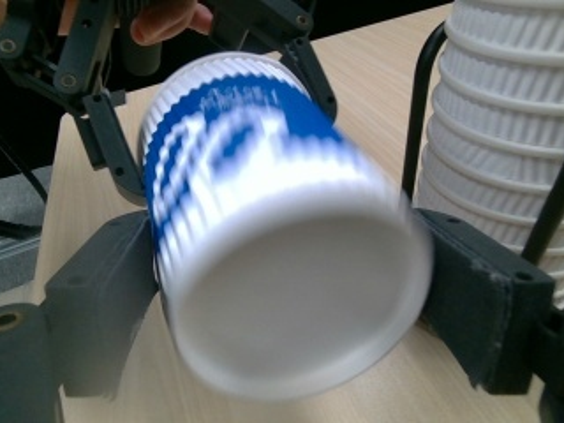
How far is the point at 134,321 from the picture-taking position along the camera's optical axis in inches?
2.92

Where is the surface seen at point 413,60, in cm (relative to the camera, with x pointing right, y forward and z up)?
(14.7, 44.8, 17.1)

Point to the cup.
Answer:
(270,245)

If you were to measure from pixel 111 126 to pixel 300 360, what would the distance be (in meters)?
0.096

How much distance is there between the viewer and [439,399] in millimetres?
177

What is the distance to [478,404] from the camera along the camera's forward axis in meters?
0.174

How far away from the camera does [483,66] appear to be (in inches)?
5.22

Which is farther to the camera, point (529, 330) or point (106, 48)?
point (106, 48)

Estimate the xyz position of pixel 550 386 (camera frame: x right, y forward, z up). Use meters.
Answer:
(0.045, 0.068, -0.029)

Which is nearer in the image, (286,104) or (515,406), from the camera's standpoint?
(286,104)

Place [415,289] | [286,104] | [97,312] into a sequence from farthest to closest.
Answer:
[286,104]
[415,289]
[97,312]

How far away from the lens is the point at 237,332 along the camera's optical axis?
76 millimetres

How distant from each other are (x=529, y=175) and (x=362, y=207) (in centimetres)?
9.5

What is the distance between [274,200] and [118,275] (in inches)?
1.29

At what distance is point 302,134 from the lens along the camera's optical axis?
0.300 ft

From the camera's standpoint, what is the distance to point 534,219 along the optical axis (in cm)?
14.9

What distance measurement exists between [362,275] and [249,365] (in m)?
0.030

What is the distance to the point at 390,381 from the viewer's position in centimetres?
18.4
